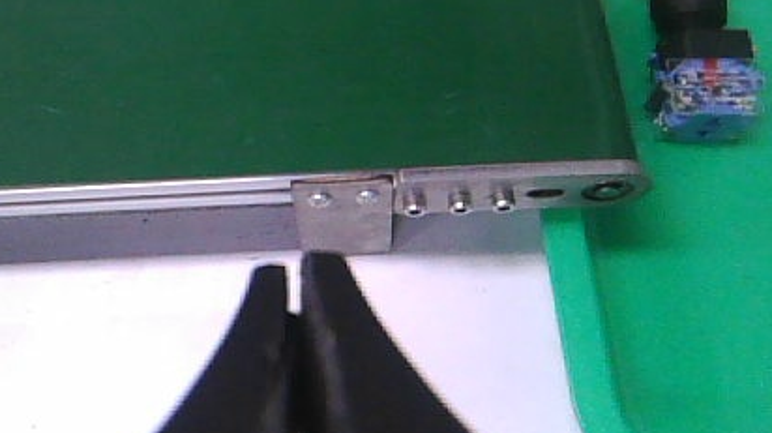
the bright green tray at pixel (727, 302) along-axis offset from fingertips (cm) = 17.8
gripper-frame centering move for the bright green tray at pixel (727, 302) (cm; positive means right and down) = (15.3, 11.7)
